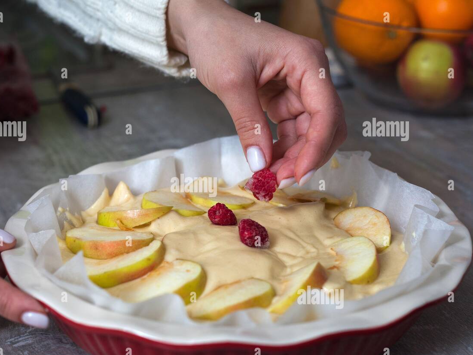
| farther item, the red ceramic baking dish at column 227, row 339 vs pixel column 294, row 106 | Pixel column 294, row 106. |
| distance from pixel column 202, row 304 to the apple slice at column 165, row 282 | 2.9 cm. |
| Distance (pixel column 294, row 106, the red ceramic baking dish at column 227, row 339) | 25.0 cm. |
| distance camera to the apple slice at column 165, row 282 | 53.3 cm. |
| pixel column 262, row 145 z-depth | 59.5 cm. |
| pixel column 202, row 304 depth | 51.9 cm. |
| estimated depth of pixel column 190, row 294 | 52.6 cm. |
